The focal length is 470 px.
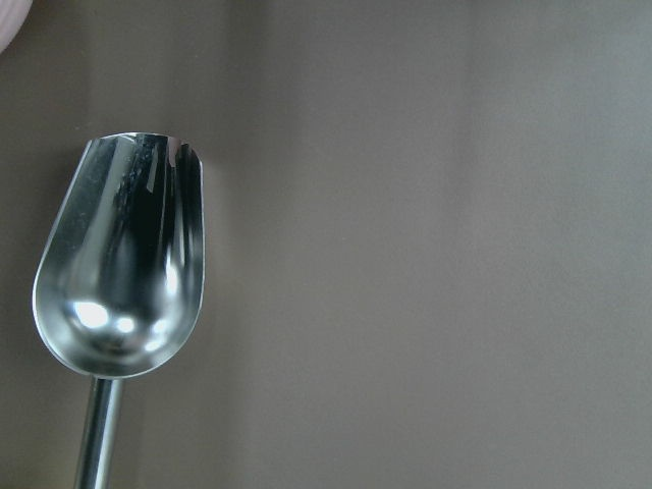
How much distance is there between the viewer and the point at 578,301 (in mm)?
323

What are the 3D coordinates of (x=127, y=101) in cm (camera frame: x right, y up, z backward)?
(-12.8, 9.1, -30.2)

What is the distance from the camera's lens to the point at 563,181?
31.2cm

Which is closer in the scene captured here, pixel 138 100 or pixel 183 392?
pixel 138 100

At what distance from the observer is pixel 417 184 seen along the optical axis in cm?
31.1

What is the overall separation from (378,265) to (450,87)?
12.5cm

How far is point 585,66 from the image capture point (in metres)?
0.303

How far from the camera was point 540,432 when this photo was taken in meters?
0.334

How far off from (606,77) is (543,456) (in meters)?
0.264

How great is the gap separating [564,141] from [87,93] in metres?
0.311

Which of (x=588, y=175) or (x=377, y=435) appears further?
(x=377, y=435)

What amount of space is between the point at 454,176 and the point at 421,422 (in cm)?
17.3

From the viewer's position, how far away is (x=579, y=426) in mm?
334

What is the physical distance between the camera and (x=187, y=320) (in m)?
0.282

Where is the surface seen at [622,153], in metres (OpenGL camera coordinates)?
(0.195, 0.059, -0.310)

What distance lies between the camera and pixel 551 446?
33.6cm

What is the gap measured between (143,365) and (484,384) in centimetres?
22.6

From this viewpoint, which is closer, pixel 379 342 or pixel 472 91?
pixel 472 91

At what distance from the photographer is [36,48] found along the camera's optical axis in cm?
29.7

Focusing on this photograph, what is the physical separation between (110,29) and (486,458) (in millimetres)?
385

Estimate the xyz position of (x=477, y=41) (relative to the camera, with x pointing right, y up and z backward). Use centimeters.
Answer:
(9.6, 12.9, -30.0)
